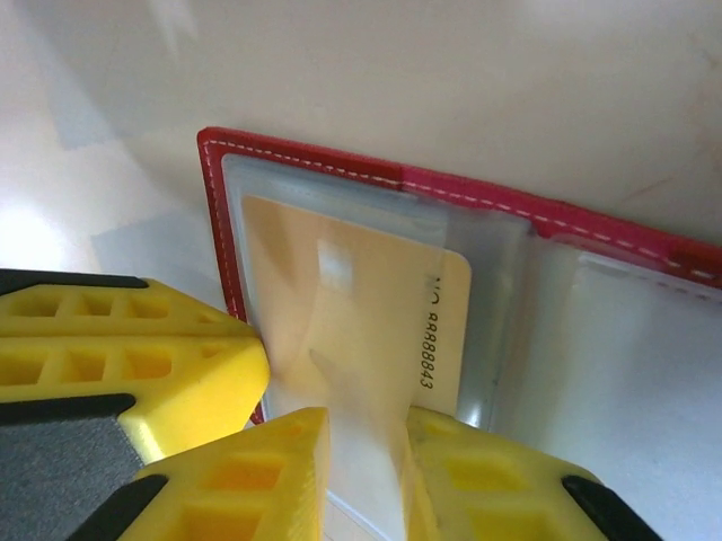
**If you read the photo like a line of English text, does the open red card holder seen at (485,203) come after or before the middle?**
after

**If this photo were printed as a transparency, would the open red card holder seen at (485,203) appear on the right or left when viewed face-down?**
left

